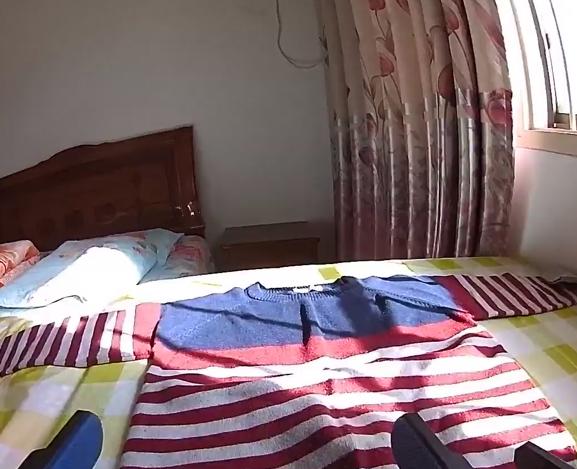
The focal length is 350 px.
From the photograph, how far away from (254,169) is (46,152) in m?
1.277

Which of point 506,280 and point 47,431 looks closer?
point 47,431

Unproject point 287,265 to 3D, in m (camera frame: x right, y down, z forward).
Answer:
(-0.003, 0.153, 1.711)

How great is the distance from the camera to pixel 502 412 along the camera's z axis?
0.226 metres

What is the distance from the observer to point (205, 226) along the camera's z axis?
6.368 feet

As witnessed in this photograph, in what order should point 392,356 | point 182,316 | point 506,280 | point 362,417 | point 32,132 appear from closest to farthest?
point 362,417, point 392,356, point 182,316, point 506,280, point 32,132

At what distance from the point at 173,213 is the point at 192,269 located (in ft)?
1.934

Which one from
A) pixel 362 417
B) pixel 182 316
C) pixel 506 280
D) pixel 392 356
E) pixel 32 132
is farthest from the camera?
pixel 32 132

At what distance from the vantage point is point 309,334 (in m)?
0.373

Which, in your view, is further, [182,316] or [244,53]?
[244,53]

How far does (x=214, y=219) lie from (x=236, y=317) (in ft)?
5.139

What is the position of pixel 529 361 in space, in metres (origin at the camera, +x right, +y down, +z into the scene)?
(0.282, 0.124, 0.309)

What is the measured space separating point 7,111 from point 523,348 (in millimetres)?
2611

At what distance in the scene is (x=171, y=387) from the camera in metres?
0.276

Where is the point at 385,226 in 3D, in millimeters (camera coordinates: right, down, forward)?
(379, -41, 1335)

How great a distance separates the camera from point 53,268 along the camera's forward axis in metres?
1.036

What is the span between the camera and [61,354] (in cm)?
36.1

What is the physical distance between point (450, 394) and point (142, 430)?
0.267 metres

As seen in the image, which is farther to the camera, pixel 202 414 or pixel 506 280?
pixel 506 280

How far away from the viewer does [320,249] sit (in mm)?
1915

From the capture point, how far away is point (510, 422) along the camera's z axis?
21.4 cm

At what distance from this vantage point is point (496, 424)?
8.42 inches

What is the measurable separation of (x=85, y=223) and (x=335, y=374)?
191.1 cm
